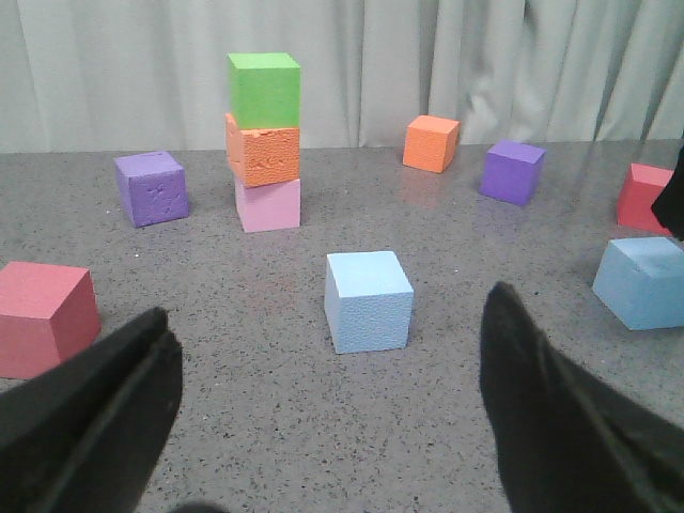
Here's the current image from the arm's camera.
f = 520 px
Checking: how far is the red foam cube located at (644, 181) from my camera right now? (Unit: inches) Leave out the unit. 24.3
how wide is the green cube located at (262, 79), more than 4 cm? yes
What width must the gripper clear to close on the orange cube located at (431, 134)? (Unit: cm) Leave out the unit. 7.5
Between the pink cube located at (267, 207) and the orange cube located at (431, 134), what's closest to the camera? pink cube
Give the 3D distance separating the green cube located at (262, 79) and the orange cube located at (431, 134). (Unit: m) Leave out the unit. 0.303
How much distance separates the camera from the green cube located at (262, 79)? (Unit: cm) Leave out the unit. 49.6
